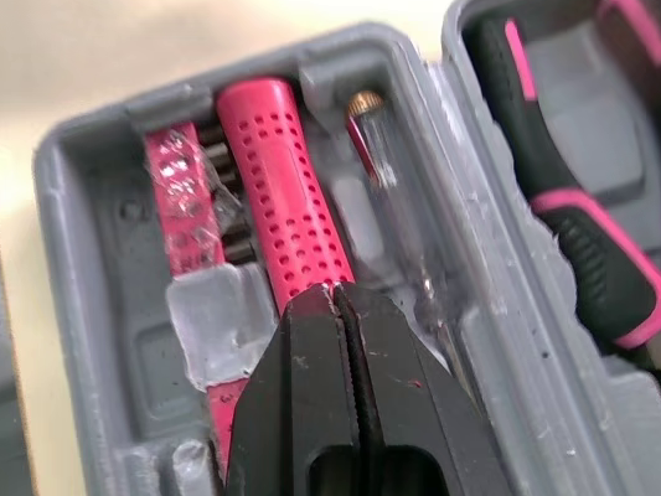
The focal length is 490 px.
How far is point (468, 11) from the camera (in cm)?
13.9
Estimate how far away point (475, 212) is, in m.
0.128
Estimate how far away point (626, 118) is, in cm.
13.8
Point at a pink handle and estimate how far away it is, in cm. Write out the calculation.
Location: (277, 185)
Edge pixels: (250, 201), (317, 179)
Apparent span = √((317 − 250)² + (201 − 179)²) = 71 px
True span ≈ 2.0 cm
Depth = focal length × true span / apparent span = 490 × 2.0 / 71 = 13.8 cm
